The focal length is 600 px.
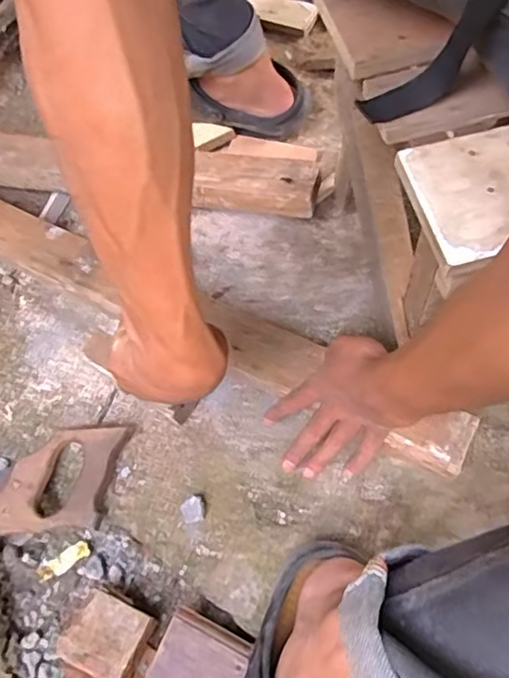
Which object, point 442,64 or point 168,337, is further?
point 442,64

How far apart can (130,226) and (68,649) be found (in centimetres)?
43.3

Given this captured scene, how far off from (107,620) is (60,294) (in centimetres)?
34.5

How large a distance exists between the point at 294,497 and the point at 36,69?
456mm

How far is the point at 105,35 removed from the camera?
0.738 feet

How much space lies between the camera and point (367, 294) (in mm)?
660

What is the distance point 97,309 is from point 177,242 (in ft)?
1.254

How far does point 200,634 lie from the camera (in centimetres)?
54.3

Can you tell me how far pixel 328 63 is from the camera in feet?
2.706

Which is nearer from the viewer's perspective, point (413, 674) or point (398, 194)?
point (413, 674)

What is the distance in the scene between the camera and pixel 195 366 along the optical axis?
37.0 cm

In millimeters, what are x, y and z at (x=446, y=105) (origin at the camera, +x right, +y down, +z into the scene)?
(145, -178, 431)

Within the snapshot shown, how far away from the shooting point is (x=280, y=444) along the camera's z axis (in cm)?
60.5

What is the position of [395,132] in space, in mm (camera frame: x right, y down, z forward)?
(107, -158, 434)

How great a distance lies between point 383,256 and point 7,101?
2.023 ft

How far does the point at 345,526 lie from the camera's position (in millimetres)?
573

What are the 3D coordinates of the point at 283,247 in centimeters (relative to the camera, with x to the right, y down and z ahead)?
(3.5, -11.3, 70.4)

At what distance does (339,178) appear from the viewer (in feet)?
2.227

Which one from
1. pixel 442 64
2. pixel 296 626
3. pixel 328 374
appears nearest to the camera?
pixel 442 64

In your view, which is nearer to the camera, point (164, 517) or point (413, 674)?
point (413, 674)

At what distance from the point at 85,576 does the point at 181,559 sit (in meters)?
0.114

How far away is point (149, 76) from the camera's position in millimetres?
247

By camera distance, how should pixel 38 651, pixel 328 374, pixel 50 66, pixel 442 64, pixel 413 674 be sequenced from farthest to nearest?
pixel 38 651
pixel 328 374
pixel 442 64
pixel 413 674
pixel 50 66
